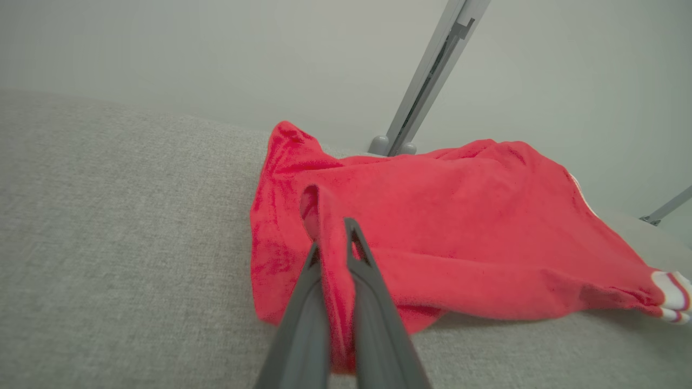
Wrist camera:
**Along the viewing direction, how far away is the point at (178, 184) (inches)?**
about 7 in

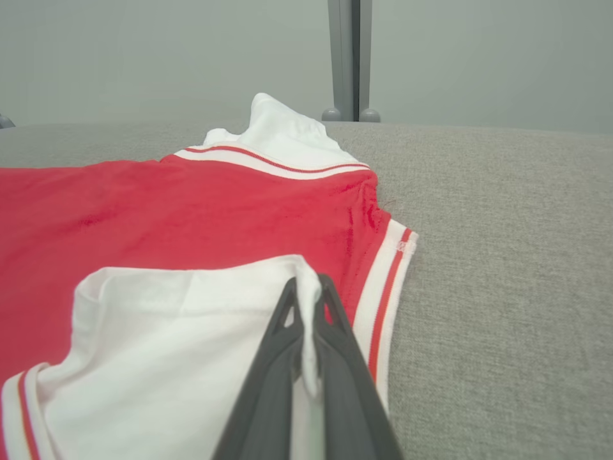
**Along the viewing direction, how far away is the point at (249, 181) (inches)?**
about 8 in

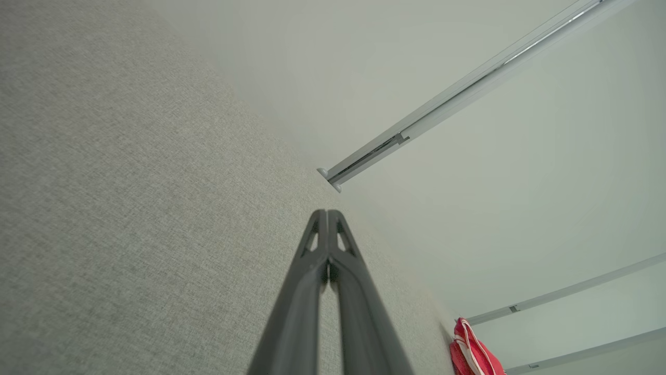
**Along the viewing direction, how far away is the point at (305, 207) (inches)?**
about 14 in

